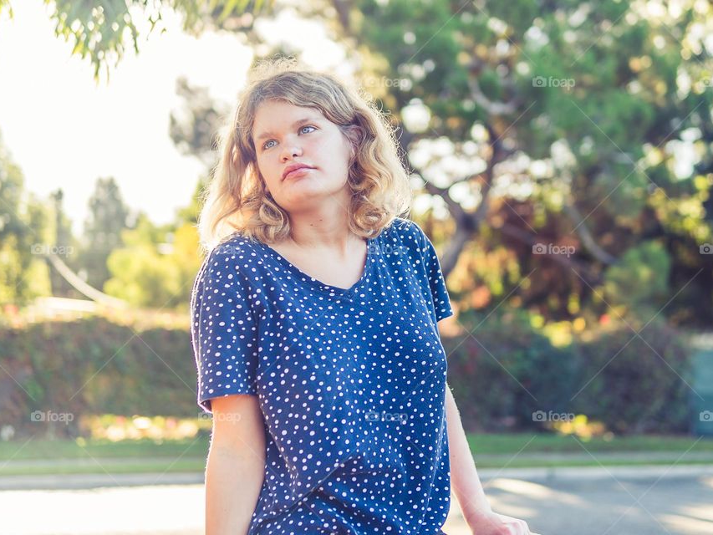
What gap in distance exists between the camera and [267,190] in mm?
1826

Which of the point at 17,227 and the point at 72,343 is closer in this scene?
the point at 72,343

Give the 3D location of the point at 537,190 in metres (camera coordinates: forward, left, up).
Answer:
(18.26, -3.66, 1.57)

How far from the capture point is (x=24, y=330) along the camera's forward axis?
1121 cm

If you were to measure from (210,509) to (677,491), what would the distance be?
8.81m

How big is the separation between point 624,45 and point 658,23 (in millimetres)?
2417

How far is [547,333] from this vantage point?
13.3 metres

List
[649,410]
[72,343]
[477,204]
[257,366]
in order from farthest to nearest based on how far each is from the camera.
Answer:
[477,204]
[649,410]
[72,343]
[257,366]

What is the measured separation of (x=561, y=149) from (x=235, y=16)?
5813 mm

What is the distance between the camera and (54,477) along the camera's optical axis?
354 inches

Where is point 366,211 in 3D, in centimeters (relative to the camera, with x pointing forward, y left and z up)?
(186, -2, 11)

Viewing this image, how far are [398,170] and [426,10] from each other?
12.1 meters

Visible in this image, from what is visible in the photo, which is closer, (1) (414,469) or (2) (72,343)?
(1) (414,469)

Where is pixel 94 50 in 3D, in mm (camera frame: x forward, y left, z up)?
(2566, 741, 614)

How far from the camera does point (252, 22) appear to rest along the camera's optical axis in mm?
14457

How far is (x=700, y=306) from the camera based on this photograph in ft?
58.7

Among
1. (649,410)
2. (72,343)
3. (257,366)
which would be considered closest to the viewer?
(257,366)

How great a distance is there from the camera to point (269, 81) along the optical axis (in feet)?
5.94

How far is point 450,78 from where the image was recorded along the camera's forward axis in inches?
537

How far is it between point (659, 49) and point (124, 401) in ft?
37.9

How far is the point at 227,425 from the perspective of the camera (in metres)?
1.57

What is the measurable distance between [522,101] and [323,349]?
13.4 meters

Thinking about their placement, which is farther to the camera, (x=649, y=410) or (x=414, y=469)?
(x=649, y=410)
